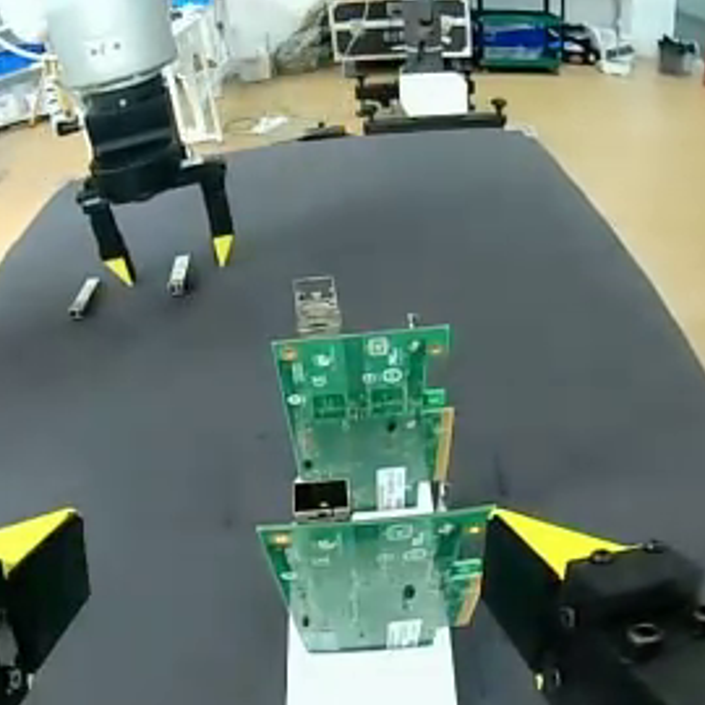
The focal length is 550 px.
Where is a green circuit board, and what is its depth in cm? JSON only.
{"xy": [372, 424], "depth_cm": 22.3}
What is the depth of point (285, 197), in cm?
59.9
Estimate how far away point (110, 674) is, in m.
0.234
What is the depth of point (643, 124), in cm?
252.1
